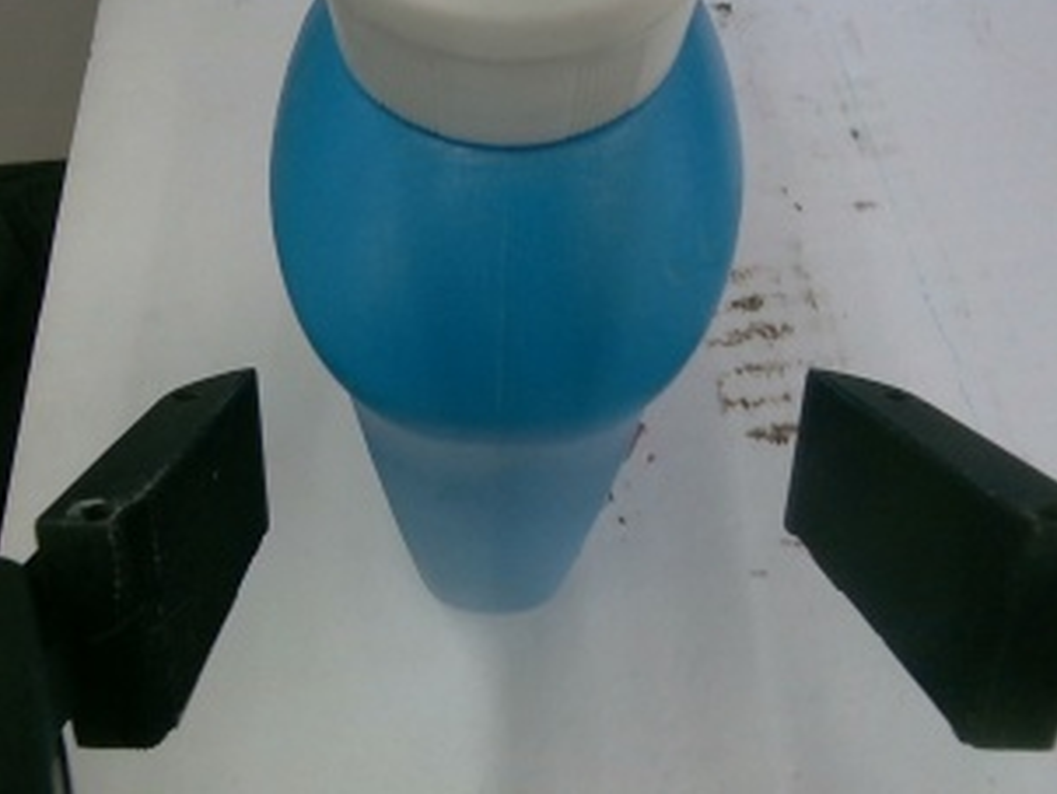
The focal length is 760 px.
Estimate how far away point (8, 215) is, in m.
0.396
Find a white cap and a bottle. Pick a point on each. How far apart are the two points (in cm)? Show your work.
White cap: pixel (505, 47), depth ≈ 5.4 cm
Bottle: pixel (505, 155), depth ≈ 6.3 cm
Difference across the image ≈ 0.5 cm
Depth difference = 6.3 - 5.4 = 0.9 cm
Distance = sqrt(difference across the image^2 + depth difference^2) = sqrt(0.5^2 + 0.9^2) = 1.0 cm
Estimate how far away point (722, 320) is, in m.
0.250
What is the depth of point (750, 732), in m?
0.202
